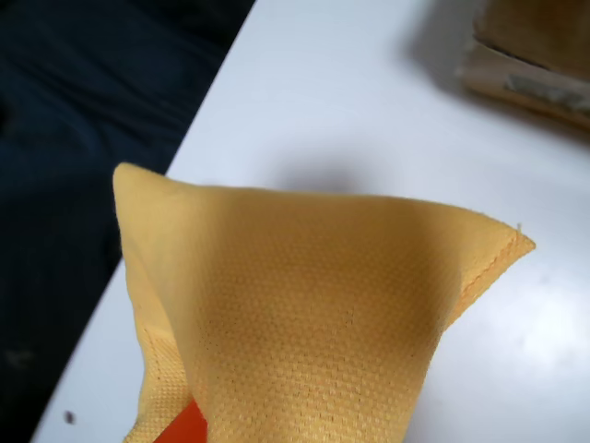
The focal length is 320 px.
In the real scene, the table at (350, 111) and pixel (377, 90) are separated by 1.6 centimetres, point to point.
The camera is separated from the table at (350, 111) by 16.8 centimetres.
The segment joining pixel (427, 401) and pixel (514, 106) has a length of 13.8 centimetres.
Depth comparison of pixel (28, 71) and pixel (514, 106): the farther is pixel (28, 71).
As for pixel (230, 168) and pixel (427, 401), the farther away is pixel (230, 168).
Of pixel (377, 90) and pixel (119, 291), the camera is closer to pixel (377, 90).
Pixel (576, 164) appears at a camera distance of 13.3 centimetres.
